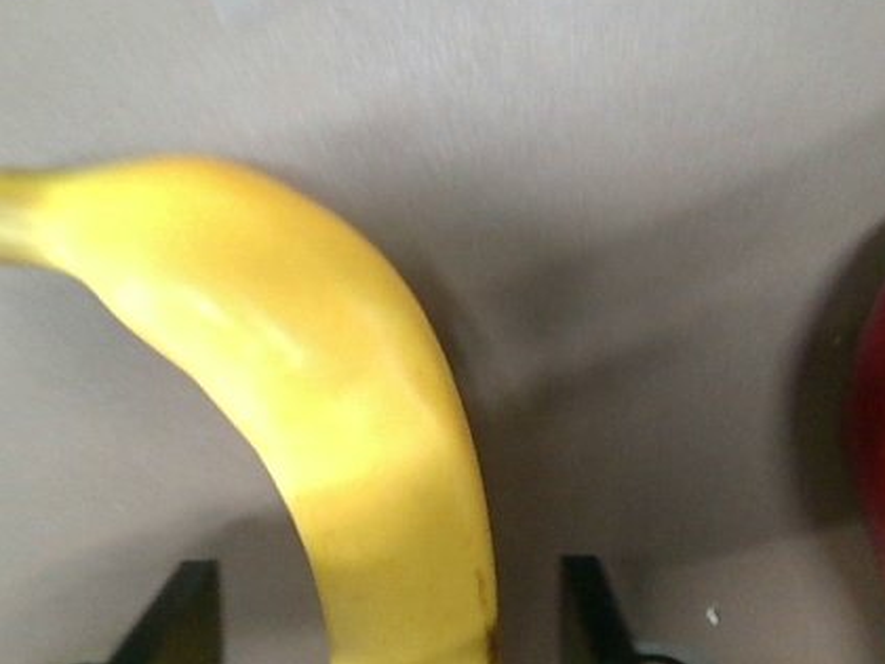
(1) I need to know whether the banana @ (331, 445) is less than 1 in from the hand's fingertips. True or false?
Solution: False.
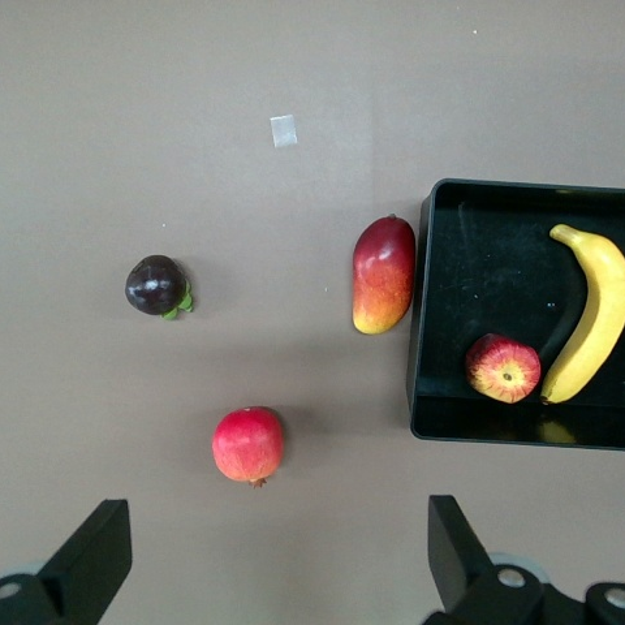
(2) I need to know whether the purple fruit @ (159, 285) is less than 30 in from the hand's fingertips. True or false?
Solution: True.
